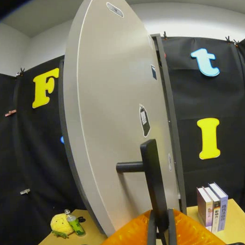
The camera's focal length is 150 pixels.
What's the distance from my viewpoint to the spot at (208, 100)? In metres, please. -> about 0.747 metres
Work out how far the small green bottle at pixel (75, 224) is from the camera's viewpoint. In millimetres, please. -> about 578 millimetres
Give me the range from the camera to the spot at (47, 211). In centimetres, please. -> about 88.6 centimetres
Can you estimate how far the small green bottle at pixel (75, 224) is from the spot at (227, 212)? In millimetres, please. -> about 768 millimetres
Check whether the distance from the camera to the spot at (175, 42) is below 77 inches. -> yes
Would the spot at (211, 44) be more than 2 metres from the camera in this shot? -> no
